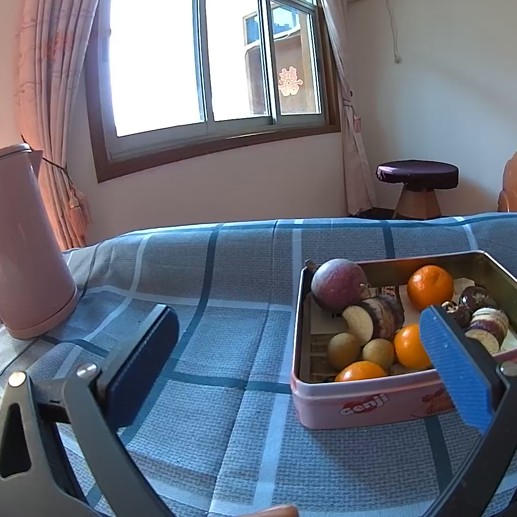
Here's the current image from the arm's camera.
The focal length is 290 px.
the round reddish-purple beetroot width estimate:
4.7 centimeters.
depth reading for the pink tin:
14.3 centimeters.
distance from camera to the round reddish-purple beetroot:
23.5 centimeters.
